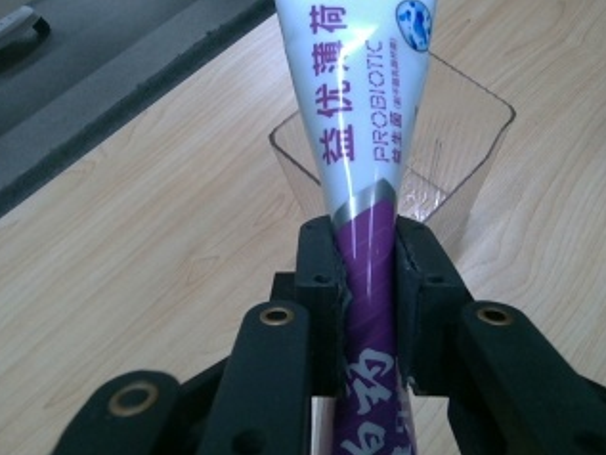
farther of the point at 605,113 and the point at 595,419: the point at 605,113
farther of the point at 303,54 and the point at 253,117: the point at 253,117
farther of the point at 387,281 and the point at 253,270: the point at 253,270
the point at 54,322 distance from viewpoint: 32.4 centimeters
